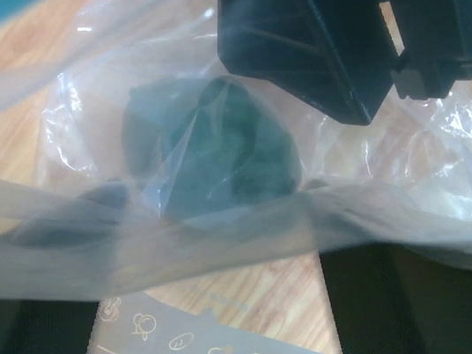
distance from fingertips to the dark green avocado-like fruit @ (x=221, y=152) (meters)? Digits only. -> 0.039
